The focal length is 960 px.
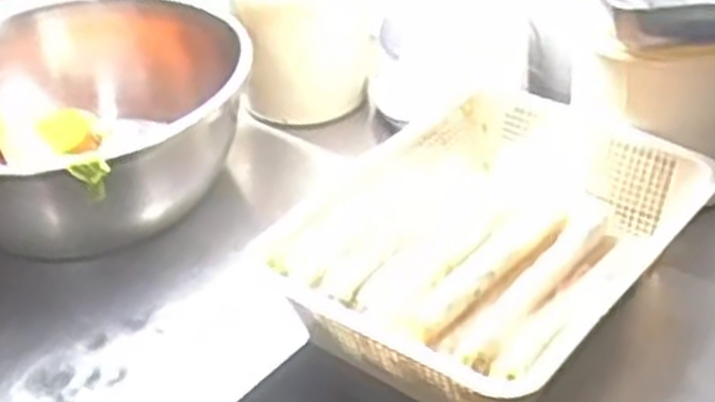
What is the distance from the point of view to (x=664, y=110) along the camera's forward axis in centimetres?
87.0

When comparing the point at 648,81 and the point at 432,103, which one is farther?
the point at 432,103

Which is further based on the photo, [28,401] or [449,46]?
[449,46]

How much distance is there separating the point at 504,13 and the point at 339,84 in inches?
15.90

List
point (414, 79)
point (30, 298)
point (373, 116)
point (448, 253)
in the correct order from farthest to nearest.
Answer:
point (414, 79) > point (373, 116) > point (448, 253) > point (30, 298)

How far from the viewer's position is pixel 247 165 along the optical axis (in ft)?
3.701

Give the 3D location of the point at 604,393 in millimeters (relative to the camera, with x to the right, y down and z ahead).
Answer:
(186, 145, 736)

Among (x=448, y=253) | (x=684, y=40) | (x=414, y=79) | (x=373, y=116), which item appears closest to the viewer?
(x=684, y=40)

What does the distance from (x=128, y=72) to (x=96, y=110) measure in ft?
0.219

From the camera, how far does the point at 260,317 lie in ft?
2.783

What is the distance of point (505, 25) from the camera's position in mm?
1126

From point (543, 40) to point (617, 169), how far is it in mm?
278

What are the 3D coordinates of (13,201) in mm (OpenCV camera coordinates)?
(-325, 1, 895)

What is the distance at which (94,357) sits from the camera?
84.8 cm

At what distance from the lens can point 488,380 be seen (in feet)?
2.073

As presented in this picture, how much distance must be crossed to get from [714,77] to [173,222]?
0.536 m

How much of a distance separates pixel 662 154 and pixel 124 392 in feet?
1.657

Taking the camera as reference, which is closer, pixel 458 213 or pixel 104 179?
pixel 104 179

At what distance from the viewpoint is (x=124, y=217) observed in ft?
3.039

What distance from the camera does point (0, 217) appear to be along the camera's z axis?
918 millimetres

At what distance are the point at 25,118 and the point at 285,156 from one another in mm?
301

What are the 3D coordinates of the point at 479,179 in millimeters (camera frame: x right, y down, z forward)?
(122, -22, 968)

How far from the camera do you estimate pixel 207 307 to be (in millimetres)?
895
